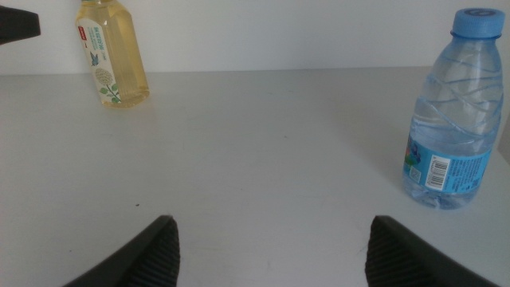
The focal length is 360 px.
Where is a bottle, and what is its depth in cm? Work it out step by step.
Position in the image: (103, 17)
Edges: (87, 58), (137, 45)
Apparent size = √((137 - 87)² + (58 - 45)²) = 52 px
True size ≈ 6.9 cm
Distance = focal length · true size / apparent size = 360 · 6.9 / 52 = 47.8 cm
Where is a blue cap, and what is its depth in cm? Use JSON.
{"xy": [479, 22], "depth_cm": 24.7}
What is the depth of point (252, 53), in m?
0.609
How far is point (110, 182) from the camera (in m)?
0.387
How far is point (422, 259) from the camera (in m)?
0.087
